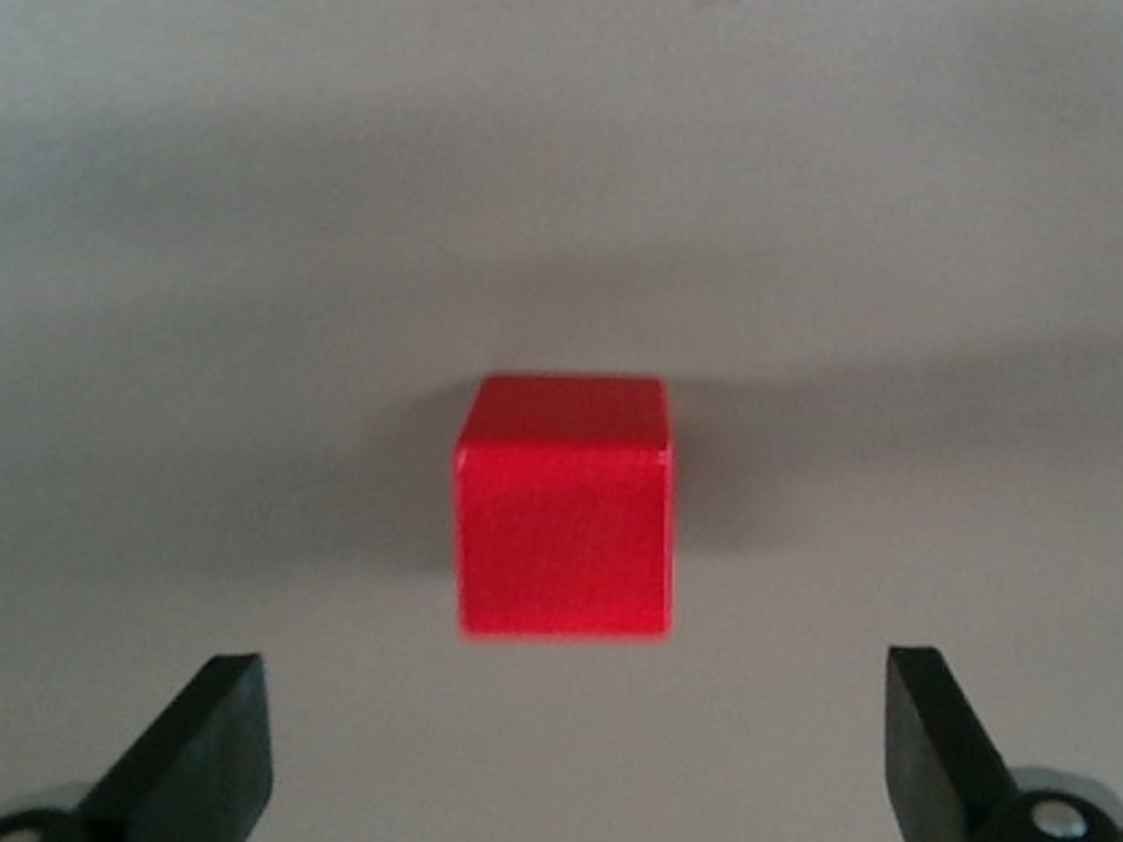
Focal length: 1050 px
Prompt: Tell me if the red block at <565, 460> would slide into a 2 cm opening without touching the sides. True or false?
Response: False.

